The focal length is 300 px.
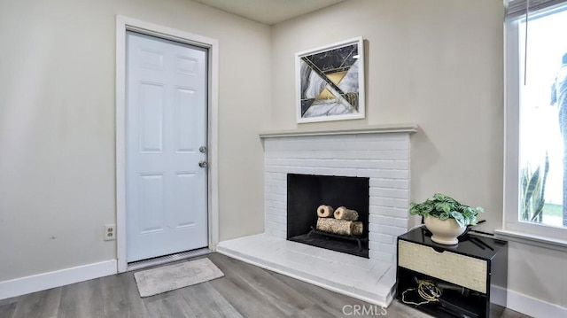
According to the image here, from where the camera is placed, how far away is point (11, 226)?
2078mm

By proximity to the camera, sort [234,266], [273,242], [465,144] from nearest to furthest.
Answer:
[465,144] → [234,266] → [273,242]

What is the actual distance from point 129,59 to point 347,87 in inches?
75.8

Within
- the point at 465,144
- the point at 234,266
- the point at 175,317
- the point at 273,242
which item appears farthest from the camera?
the point at 273,242

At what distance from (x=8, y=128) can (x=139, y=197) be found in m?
1.02

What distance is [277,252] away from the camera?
281 cm

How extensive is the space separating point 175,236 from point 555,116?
119 inches

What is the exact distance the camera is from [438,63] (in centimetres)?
229

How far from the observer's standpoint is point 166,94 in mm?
2791

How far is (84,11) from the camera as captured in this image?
2309 millimetres

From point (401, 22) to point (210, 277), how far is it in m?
2.57

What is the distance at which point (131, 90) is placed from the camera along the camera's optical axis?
260 cm

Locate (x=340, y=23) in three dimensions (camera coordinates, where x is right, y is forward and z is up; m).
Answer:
(0.54, 2.86, 1.28)

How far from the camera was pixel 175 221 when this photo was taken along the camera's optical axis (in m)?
2.87

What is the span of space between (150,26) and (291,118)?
5.15 ft

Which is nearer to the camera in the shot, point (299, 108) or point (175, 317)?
point (175, 317)

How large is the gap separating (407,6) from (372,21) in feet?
0.98

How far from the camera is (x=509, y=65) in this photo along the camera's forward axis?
195 cm

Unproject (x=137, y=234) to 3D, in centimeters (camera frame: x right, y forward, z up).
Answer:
(-128, 266, -66)

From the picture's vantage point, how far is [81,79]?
231 centimetres

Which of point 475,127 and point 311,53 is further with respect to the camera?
point 311,53

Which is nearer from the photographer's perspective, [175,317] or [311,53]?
[175,317]

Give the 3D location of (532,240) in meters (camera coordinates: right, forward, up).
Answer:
(1.52, 1.84, -0.50)
